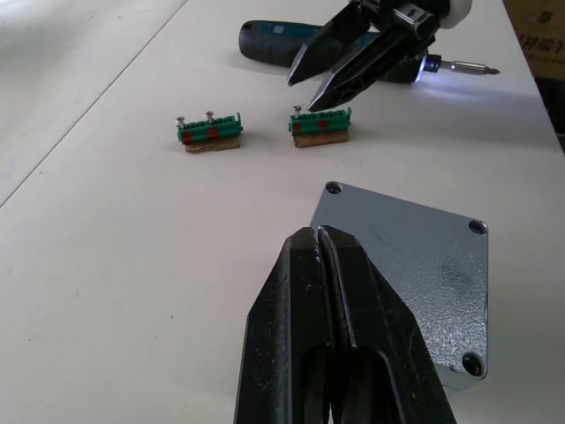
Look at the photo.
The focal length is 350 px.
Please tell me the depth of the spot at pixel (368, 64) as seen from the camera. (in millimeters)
236 mm

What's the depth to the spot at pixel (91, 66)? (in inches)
13 in

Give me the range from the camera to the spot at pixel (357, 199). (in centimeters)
16 cm

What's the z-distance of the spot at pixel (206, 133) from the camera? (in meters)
0.26 m

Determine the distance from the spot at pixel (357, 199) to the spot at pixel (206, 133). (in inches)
6 in

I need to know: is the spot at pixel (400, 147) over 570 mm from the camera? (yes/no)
no

